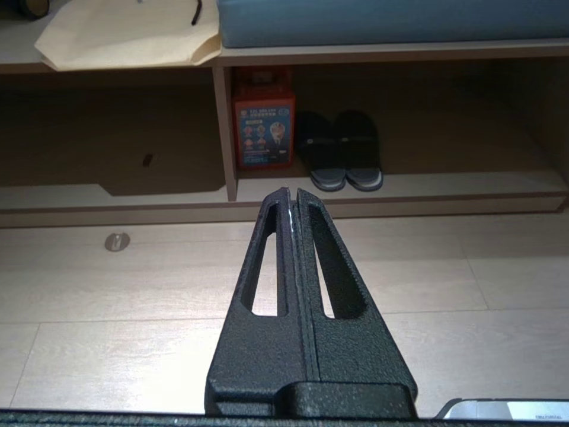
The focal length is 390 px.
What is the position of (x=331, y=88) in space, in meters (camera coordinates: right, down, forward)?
(0.139, -0.376, 1.171)

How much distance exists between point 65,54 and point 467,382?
88.8cm

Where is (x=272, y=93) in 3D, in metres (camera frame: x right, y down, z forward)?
(-0.027, -0.257, 0.831)

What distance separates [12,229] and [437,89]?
1220mm

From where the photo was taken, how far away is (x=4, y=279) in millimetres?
805

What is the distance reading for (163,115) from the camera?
3.502 ft

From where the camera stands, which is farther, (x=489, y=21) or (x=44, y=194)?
(x=44, y=194)

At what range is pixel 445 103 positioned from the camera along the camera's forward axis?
3.714ft

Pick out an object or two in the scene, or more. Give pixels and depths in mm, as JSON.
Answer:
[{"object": "shelf", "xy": [440, 184], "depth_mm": 932}]

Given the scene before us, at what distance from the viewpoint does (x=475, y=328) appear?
2.565ft

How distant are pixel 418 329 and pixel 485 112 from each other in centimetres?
67.4

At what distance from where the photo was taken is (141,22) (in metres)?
0.672

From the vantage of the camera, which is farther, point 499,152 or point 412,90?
point 412,90

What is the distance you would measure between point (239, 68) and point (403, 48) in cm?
36.6

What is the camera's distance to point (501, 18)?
64.7cm

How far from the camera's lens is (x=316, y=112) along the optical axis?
41.68 inches

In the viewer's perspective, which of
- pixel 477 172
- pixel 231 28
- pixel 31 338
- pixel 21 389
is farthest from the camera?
pixel 477 172

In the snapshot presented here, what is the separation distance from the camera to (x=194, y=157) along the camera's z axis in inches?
38.12
